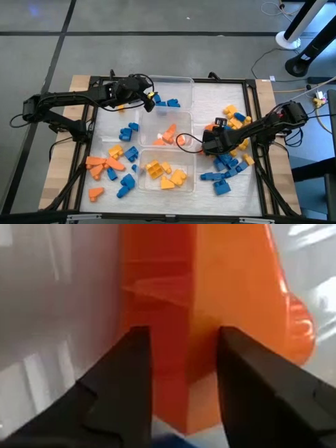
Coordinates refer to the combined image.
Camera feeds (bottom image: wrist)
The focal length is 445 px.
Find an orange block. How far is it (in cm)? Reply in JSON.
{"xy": [202, 261], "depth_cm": 10.6}
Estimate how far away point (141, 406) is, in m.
0.077
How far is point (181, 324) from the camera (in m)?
0.106
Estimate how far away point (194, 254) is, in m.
0.106
